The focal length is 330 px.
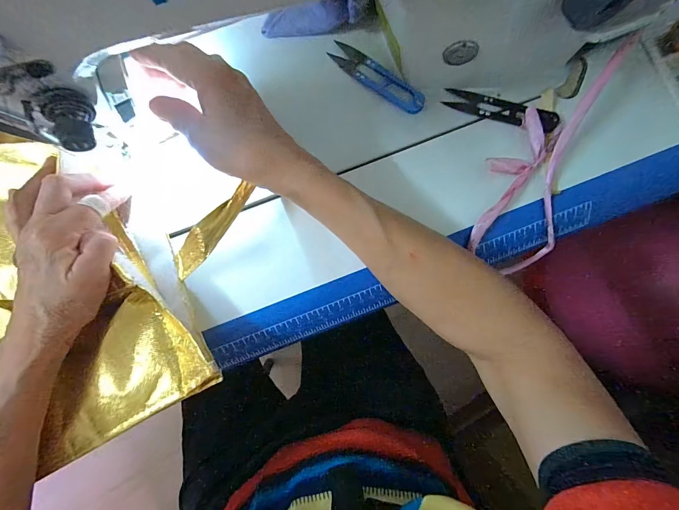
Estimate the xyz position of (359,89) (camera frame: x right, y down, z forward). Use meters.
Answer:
(0.018, -0.153, 0.305)

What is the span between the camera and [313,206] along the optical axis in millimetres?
241

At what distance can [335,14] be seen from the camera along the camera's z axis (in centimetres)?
29.5

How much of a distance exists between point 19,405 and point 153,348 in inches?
3.28

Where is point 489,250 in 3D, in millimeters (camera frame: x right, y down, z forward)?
(134, -4, 293)

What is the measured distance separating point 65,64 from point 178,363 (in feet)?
0.671

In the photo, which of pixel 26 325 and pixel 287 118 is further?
pixel 287 118

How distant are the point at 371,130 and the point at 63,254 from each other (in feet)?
0.850

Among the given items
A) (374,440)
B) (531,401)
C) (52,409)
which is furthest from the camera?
(374,440)

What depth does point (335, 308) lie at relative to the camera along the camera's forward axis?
0.291m

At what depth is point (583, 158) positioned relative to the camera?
0.968 feet

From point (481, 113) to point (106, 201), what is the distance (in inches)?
12.77

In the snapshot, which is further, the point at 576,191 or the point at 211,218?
the point at 576,191

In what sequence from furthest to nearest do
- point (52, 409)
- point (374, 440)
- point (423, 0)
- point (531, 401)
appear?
point (374, 440) → point (423, 0) → point (52, 409) → point (531, 401)

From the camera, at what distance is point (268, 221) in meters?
0.298

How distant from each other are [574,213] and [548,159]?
5.5 centimetres

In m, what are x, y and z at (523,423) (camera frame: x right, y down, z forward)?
(0.127, 0.116, 0.227)

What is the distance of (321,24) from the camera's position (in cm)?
30.2

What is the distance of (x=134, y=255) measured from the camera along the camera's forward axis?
0.285 metres

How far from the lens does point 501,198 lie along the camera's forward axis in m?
0.282

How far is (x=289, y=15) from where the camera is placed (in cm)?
29.7

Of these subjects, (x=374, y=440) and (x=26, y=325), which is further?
(x=374, y=440)

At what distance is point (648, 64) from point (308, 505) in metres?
0.509
